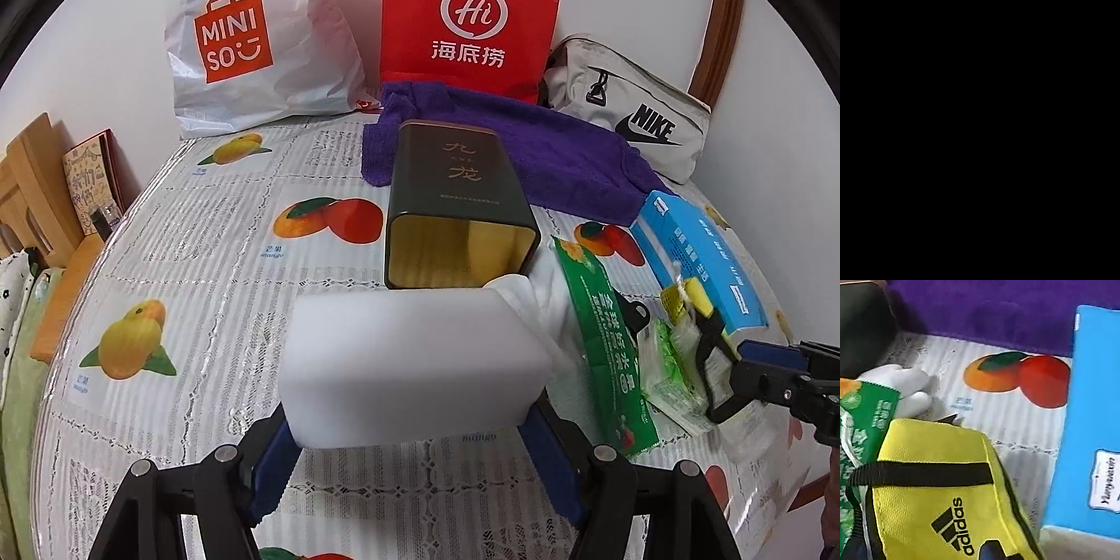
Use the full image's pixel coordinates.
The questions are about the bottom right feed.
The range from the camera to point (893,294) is 0.271 m.
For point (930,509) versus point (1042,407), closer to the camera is point (930,509).
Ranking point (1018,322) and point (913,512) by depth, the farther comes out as point (1018,322).
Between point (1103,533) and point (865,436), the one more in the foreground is point (1103,533).
